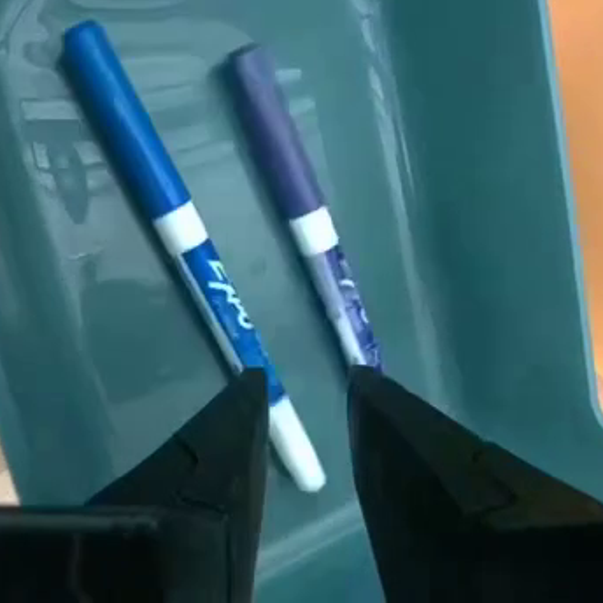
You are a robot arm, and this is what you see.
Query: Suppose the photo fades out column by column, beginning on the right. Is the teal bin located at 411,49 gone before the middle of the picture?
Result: yes
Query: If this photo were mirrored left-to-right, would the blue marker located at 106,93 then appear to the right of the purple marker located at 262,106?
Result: yes
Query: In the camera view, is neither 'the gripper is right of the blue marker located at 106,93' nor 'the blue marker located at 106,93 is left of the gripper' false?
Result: yes
